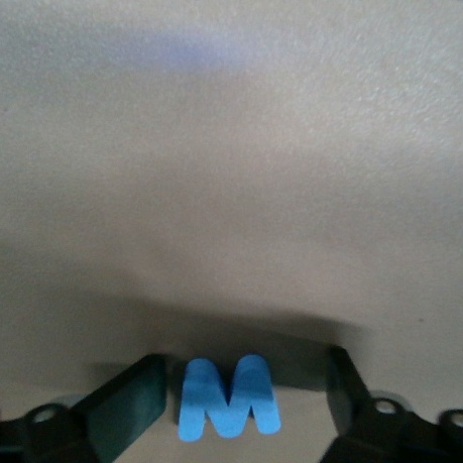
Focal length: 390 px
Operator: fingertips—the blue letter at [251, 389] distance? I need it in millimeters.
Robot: 36 millimeters
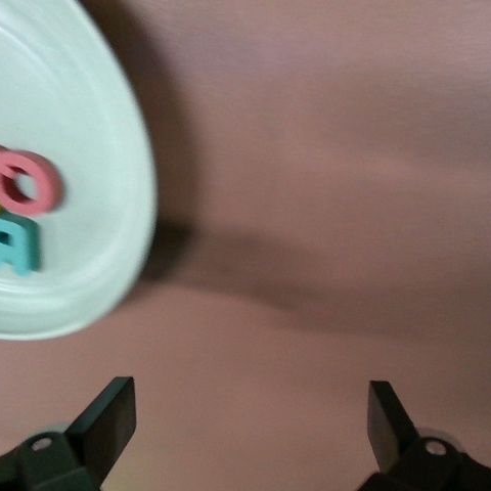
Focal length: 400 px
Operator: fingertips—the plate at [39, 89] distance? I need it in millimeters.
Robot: 165 millimeters
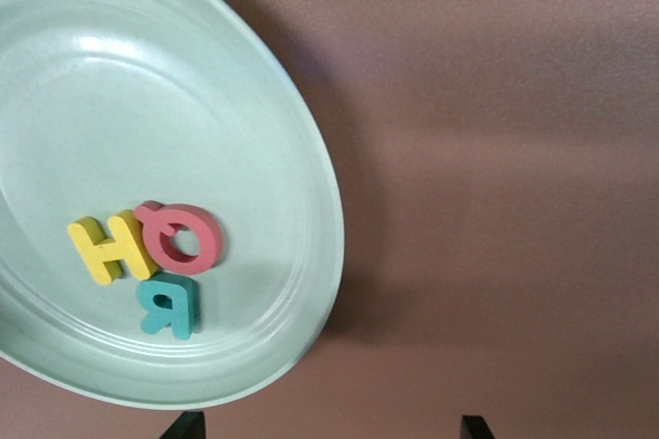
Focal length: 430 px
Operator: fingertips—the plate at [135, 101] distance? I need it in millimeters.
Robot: 152 millimeters
